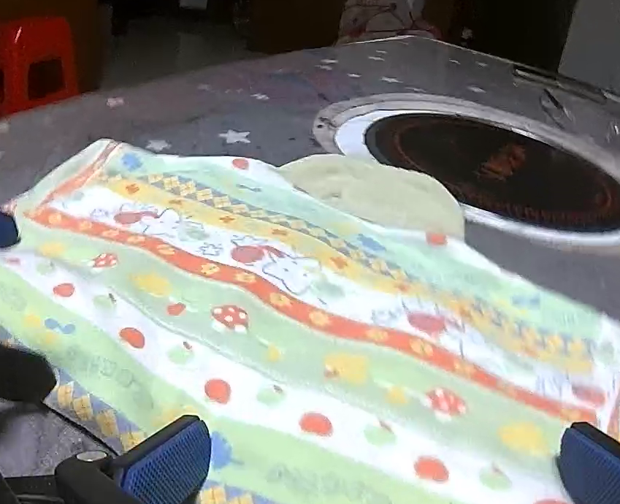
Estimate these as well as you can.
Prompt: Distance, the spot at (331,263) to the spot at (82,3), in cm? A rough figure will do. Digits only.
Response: 244

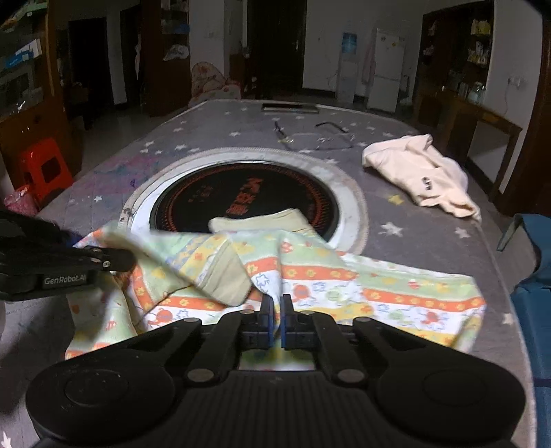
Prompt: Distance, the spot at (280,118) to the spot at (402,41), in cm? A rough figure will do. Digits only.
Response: 413

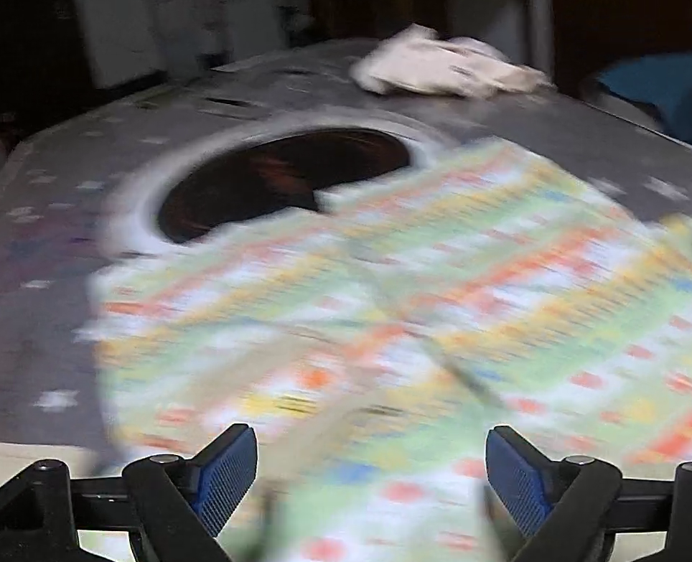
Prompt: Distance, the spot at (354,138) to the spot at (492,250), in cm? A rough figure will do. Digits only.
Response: 26

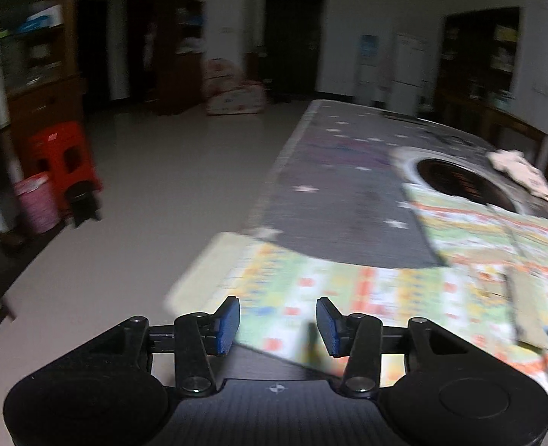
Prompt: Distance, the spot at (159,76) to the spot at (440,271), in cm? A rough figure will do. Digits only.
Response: 390

